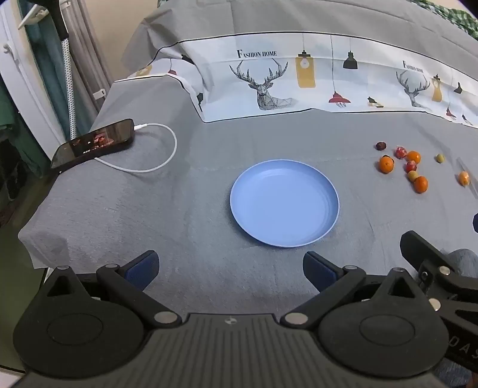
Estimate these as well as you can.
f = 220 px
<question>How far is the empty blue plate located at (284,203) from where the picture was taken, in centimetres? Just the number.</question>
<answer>41.2</answer>
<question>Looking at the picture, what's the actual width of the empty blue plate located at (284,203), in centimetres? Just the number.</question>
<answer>20.2</answer>
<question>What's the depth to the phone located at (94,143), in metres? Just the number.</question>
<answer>0.313</answer>
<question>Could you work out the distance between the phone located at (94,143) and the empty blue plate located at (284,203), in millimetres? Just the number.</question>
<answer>360</answer>
